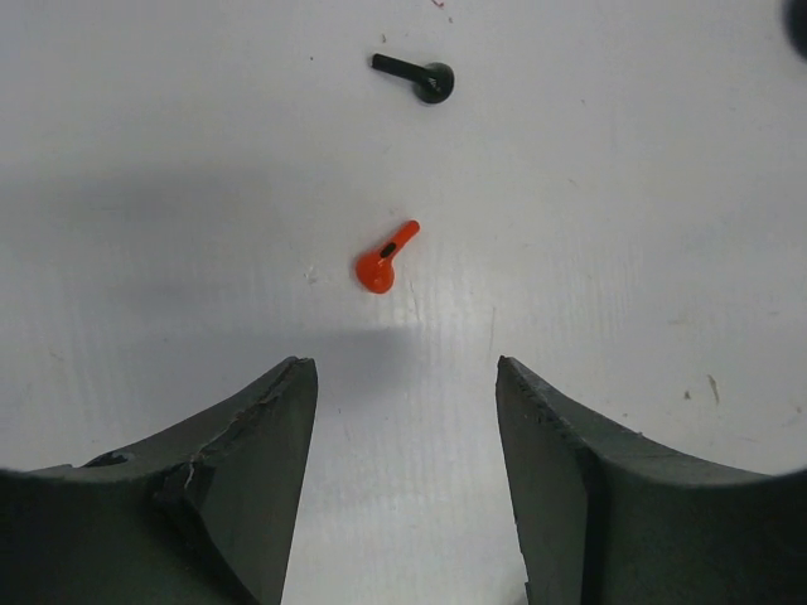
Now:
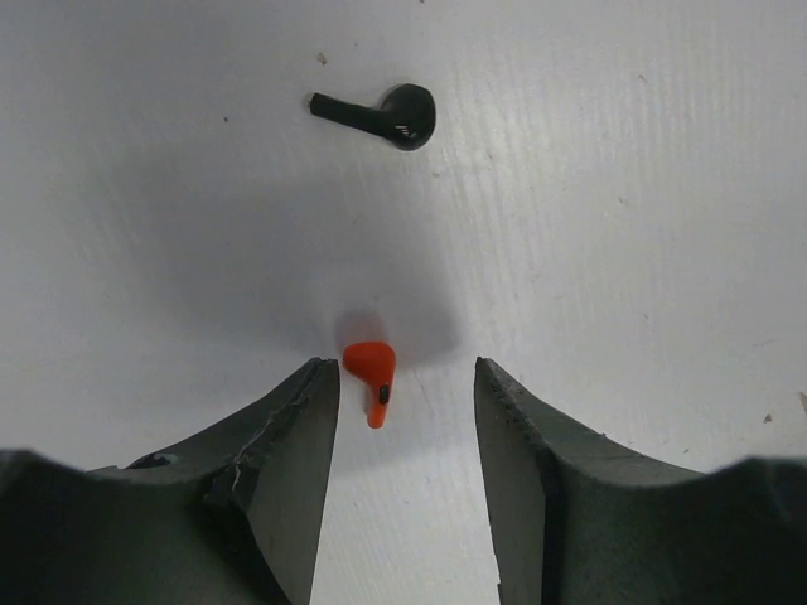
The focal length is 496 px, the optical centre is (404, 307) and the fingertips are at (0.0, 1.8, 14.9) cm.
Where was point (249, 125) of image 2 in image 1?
[326, 66]
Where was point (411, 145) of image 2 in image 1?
[436, 96]
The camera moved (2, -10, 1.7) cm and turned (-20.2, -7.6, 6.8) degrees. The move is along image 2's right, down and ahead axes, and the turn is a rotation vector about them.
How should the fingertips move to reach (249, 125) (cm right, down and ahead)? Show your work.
Match in image 1: (326, 66)
Lens distortion: small
Without the rotation = (326, 66) rotated by (20.2, 7.6, -6.8) degrees = (333, -188)
Shift in y = -188 - 125 = -313 px
Pixels from centre = -188 - 307 = -495 px
Depth = (focal length * move down - pixels from centre * move ahead) / shift = (496 * (-10) - (-495) * 1.7) / (-313) = (-4960 - (-841.5)) / (-313) = -4118.5 / (-313) = 13.2 cm
Right of the camera = (x - centre x) * depth / focal length = (249 - 404) * 13.2 / 496 = -4.1 cm
Down from the camera = (y - centre y) * depth / focal length = (125 - 307) * 13.2 / 496 = -4.8 cm
Offset = (right, down, depth) - fingertips = (-4.1, -4.8, 13.2) - (0.0, 1.8, 14.9) = (-4.1, -6.6, -1.7) cm
Would closing now pinch that exact spot? no
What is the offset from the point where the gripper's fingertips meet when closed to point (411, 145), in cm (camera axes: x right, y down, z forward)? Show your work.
Match in image 1: (436, 96)
Lens distortion: small
Without the rotation = (436, 96) rotated by (20.2, 7.6, -6.8) degrees = (476, -174)
Shift in y = -174 - 145 = -319 px
Pixels from centre = -174 - 307 = -481 px
Depth = (focal length * move down - pixels from centre * move ahead) / shift = (496 * (-10) - (-481) * 1.7) / (-319) = (-4960 - (-817.7)) / (-319) = -4142.3 / (-319) = 13.0 cm
Right of the camera = (x - centre x) * depth / focal length = (411 - 404) * 13.0 / 496 = 0.2 cm
Down from the camera = (y - centre y) * depth / focal length = (145 - 307) * 13.0 / 496 = -4.2 cm
Offset = (right, down, depth) - fingertips = (0.2, -4.2, 13.0) - (0.0, 1.8, 14.9) = (0.2, -6.0, -1.9) cm
Would closing now pinch that exact spot? no
